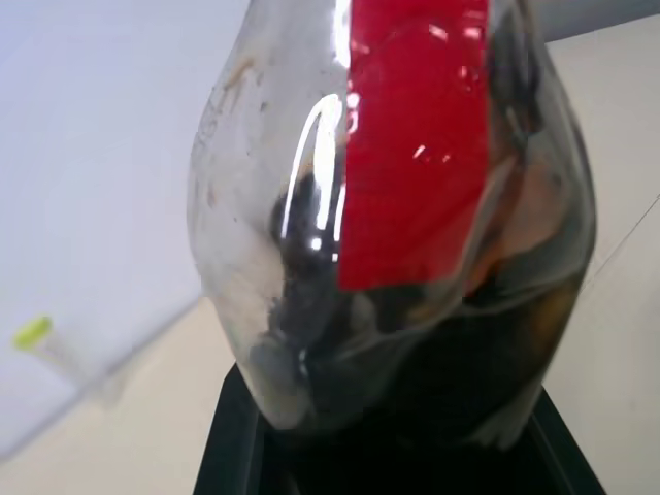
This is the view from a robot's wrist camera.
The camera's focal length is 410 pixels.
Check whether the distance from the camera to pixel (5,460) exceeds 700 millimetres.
no
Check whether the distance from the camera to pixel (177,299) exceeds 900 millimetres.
no
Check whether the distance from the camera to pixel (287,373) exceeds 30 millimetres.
yes
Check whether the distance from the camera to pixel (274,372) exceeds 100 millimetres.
no
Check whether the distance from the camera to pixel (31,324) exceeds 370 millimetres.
yes
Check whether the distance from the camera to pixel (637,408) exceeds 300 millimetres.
no
